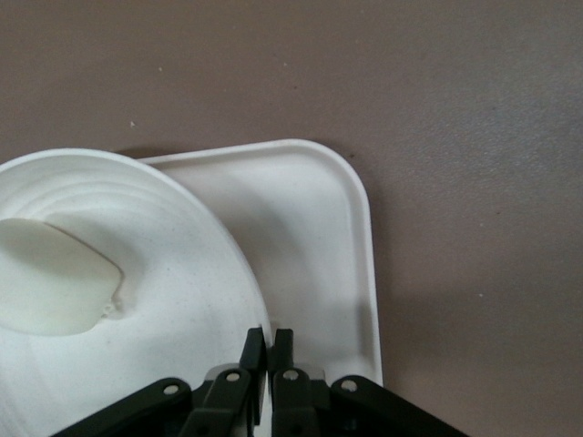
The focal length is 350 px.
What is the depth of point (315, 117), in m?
0.162
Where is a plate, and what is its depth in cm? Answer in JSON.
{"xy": [181, 274], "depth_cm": 16.7}
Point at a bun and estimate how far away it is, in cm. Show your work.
Position in the image: (50, 278)
Endpoints: (61, 230), (61, 335)
Span in pixels = 335 - 230 = 105 px
Actual span ≈ 4.8 cm
Distance = focal length · actual span / span in pixels = 350 · 4.8 / 105 = 16.0 cm
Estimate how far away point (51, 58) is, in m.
0.182
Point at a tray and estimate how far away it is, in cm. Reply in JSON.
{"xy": [318, 228], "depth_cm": 15.9}
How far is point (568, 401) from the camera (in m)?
0.153
